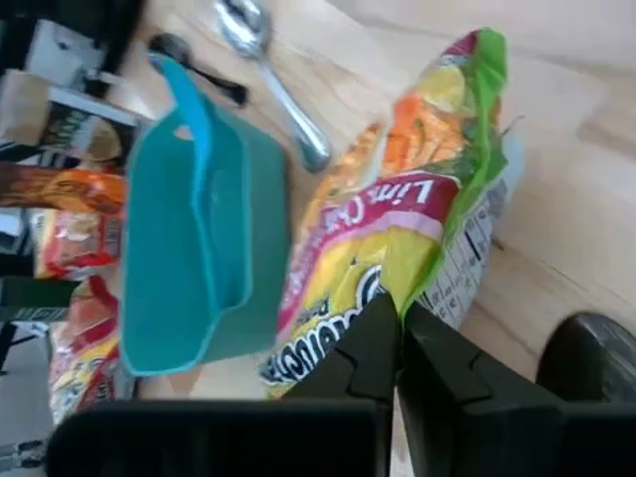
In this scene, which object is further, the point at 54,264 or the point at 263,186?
the point at 54,264

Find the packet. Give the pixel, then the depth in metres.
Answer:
[382, 239], 0.116 metres

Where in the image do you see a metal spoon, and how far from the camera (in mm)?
(243, 27), 319 mm

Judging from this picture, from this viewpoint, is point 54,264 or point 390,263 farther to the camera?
point 54,264

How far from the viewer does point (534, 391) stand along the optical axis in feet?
0.191

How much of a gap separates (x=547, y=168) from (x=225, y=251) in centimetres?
19.4

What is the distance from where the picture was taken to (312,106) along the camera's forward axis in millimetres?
271

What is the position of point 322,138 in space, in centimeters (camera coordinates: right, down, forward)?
(0.3, -6.0, 25.9)

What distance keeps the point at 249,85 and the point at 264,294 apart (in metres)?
0.175

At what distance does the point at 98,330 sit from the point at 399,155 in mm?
324

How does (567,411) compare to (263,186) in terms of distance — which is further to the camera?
(263,186)

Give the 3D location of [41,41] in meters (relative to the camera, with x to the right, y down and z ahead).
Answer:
(-0.352, -0.252, 0.579)

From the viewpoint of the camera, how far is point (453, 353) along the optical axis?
71 millimetres

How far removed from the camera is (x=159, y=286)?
0.293 meters

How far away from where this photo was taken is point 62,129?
390mm

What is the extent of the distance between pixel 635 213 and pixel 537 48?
0.265 feet

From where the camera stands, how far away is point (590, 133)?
15.3 centimetres

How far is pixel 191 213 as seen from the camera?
32.0 cm

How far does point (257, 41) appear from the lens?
1.034 feet
